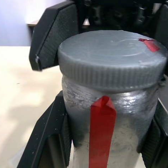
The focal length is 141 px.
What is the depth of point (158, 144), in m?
0.059
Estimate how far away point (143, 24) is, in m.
0.104
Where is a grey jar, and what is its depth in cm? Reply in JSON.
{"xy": [128, 117], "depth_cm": 5.6}
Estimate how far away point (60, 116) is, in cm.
6.4
